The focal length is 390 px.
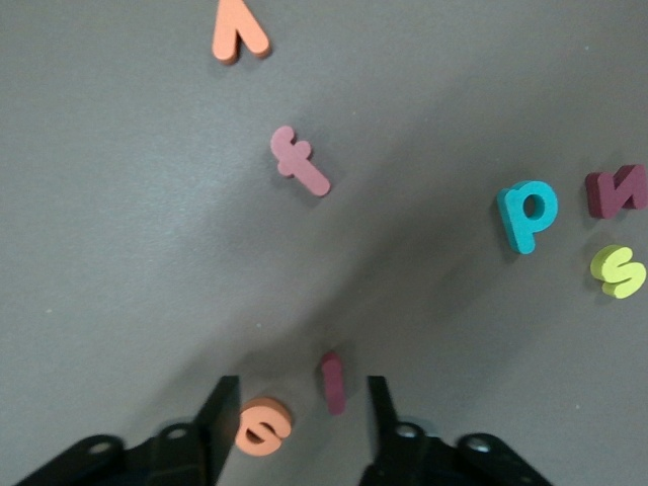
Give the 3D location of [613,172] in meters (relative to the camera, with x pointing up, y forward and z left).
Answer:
(0.036, 0.187, -0.137)

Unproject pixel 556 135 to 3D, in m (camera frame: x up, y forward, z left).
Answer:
(0.052, 0.182, -0.107)

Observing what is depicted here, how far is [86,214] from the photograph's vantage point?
16.7 centimetres

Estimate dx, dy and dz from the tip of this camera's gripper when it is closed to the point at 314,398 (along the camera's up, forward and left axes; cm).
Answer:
(-1.0, 2.4, -0.4)

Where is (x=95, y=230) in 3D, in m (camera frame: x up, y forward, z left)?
(0.007, 0.168, 0.100)

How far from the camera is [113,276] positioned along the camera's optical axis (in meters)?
0.171

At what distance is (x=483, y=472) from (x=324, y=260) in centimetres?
10.5

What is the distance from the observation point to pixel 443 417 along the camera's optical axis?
195 mm

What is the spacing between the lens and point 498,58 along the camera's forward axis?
17.4 centimetres

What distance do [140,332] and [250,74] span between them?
123 mm

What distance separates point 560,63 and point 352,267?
0.437 ft

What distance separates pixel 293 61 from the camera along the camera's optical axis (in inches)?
6.56

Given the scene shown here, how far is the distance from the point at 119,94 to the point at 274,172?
0.071 meters

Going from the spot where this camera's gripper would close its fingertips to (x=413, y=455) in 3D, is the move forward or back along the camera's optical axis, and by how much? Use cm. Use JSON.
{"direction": "back", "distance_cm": 6.2}

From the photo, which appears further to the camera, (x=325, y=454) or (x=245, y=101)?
(x=325, y=454)

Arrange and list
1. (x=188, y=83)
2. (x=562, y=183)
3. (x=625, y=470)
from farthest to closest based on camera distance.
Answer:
1. (x=625, y=470)
2. (x=562, y=183)
3. (x=188, y=83)

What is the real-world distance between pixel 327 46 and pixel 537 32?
95 millimetres

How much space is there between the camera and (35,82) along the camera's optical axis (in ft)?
0.518

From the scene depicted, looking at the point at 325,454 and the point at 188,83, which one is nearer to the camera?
the point at 188,83

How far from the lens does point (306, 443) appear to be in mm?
190

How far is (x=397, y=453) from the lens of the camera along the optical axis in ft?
0.338

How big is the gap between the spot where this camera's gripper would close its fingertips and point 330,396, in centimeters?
2.3

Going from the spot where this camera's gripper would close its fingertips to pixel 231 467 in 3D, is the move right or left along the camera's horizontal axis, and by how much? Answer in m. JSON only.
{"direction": "left", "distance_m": 0.036}

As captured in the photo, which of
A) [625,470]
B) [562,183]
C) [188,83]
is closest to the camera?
[188,83]

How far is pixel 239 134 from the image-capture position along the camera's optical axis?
16.8cm

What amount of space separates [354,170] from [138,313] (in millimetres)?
116
